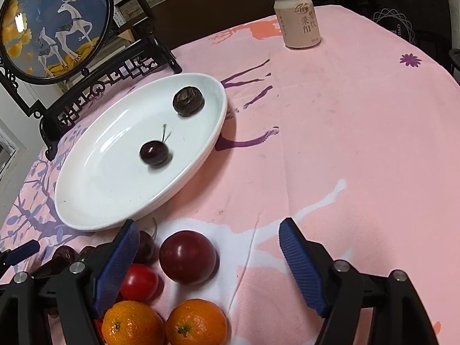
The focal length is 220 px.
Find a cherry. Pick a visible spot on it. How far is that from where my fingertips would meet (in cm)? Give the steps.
Where the fingertips would meet: pixel (213, 225), depth ≈ 12.9 cm
Cherry: pixel (153, 153), depth ≈ 22.2 cm
Ahead = object depth − fingertip depth = 22.2 − 12.9 = 9.3 cm
Right of the fingertips ≈ -5.9 cm
Down from the fingertips ≈ -4.7 cm
Straight-line distance = √(ahead² + right² + down²) = √(9.3² + (-5.9)² + (-4.7)²) = 12.0 cm
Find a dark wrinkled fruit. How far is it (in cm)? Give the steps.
Pixel: (189, 102)
Edge pixels: (175, 111), (201, 92)
Size in pixels = √((201 − 175)² + (111 − 92)²) = 32 px
True size ≈ 4.0 cm
Depth = focal length × true size / size in pixels = 220 × 4.0 / 32 = 27.5 cm
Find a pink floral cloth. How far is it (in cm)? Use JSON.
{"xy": [358, 144], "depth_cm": 15.7}
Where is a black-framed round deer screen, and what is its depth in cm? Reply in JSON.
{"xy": [59, 32], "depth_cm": 34.6}
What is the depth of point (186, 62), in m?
0.448
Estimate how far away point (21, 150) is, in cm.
101.0
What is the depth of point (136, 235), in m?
0.108
